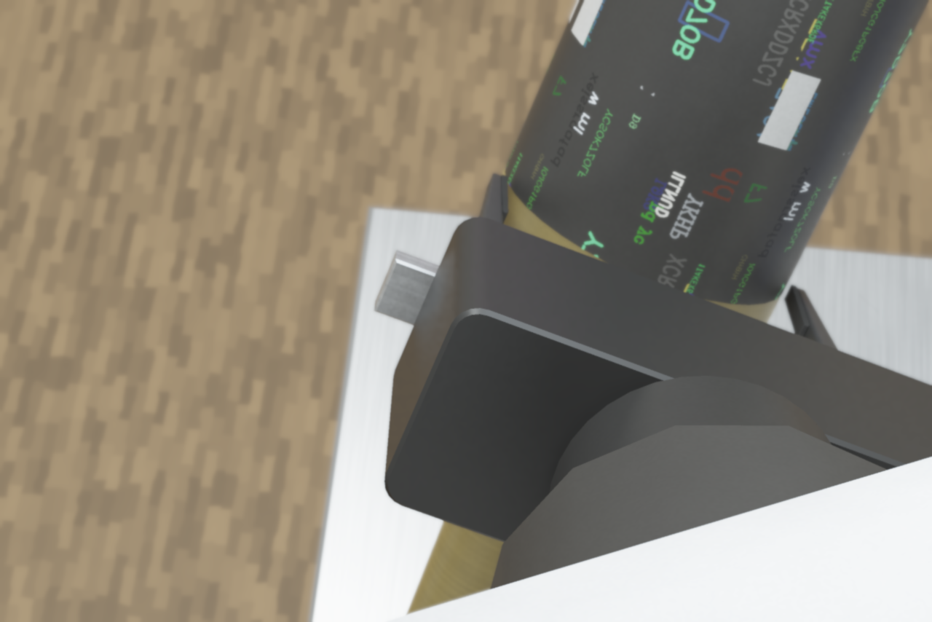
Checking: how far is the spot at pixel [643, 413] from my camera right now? 16 inches.
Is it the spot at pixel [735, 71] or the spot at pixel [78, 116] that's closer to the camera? The spot at pixel [735, 71].
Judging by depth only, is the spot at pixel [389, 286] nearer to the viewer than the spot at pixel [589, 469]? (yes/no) No.
